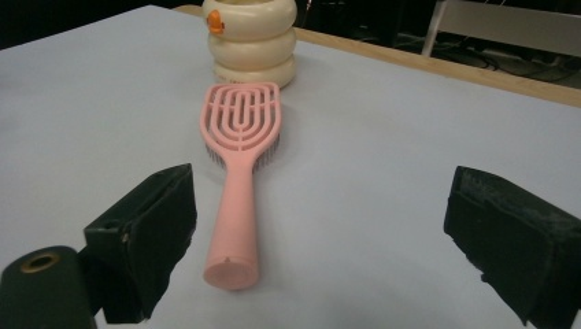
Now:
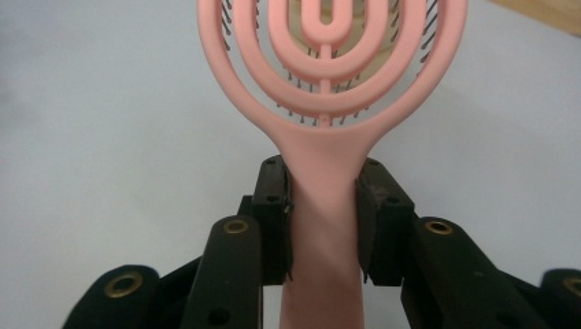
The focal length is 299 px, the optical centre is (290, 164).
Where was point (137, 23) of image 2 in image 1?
[114, 75]
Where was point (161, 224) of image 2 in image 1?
[123, 171]
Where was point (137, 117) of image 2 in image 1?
[110, 120]
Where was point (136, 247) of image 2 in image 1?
[103, 184]
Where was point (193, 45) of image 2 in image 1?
[155, 83]
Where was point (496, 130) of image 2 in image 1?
[354, 108]
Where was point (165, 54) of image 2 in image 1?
[133, 88]
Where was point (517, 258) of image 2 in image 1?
[365, 164]
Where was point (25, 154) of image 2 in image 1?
[20, 144]
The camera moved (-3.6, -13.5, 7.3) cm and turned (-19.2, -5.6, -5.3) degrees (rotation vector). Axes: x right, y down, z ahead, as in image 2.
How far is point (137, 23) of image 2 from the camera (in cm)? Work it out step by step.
In image 1: (114, 75)
Lens distortion: small
With the camera's turn undone = (114, 75) rotated by (19.2, 5.6, 5.3) degrees = (138, -60)
Disparity in y = -60 - 23 = -83 px
Pixels from centre = -60 - 164 = -224 px
Depth = (focal length * move down - pixels from centre * move ahead) / disparity = (299 * (-13.5) - (-224) * 7.3) / (-83) = (-4036.5 - (-1635.2)) / (-83) = -2401.3 / (-83) = 28.9 cm
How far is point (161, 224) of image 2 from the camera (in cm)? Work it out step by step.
In image 1: (123, 171)
Lens distortion: small
With the camera's turn undone = (123, 171) rotated by (19.2, 5.6, 5.3) degrees = (156, 55)
Disparity in y = 55 - 224 = -169 px
Pixels from centre = 55 - 164 = -109 px
Depth = (focal length * move down - pixels from centre * move ahead) / disparity = (299 * (-13.5) - (-109) * 7.3) / (-169) = (-4036.5 - (-795.7)) / (-169) = -3240.8 / (-169) = 19.2 cm
